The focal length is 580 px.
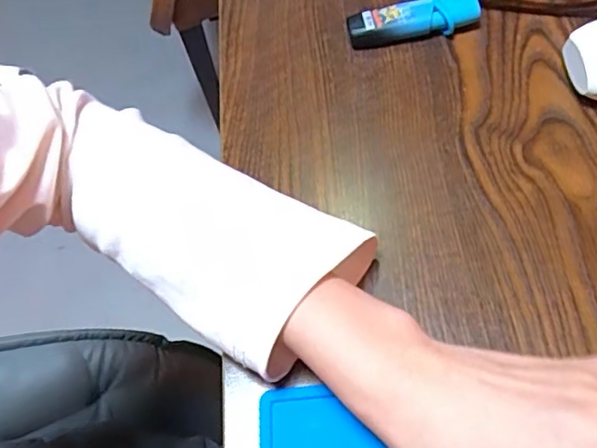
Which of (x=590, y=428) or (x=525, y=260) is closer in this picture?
(x=590, y=428)

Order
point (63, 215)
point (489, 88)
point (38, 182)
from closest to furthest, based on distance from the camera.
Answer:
point (38, 182)
point (63, 215)
point (489, 88)

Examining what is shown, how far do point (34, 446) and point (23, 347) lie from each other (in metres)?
0.10

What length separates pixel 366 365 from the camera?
0.22 metres

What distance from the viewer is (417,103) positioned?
1.150ft

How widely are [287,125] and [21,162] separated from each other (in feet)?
0.48

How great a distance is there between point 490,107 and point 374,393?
0.661 ft

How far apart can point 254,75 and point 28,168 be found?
157 millimetres

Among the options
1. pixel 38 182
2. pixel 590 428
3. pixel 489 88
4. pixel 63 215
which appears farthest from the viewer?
pixel 489 88

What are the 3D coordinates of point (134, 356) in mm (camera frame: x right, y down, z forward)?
(-149, 122, 539)

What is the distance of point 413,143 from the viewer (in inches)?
13.28

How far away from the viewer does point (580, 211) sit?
0.30m

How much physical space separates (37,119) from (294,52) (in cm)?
17.0

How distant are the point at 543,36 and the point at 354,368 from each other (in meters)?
0.27

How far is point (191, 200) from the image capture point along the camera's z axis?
1.016ft

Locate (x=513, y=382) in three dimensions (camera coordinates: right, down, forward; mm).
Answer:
(81, 60, 209)

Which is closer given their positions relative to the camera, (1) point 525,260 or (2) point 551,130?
(1) point 525,260

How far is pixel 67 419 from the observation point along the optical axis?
50.7cm

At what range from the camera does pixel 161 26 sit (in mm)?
1070

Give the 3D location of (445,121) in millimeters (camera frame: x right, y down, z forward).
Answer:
(88, -61, 342)

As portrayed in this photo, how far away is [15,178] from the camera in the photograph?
0.887ft

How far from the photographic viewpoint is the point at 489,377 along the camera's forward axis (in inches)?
8.37

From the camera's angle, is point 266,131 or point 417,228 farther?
point 266,131
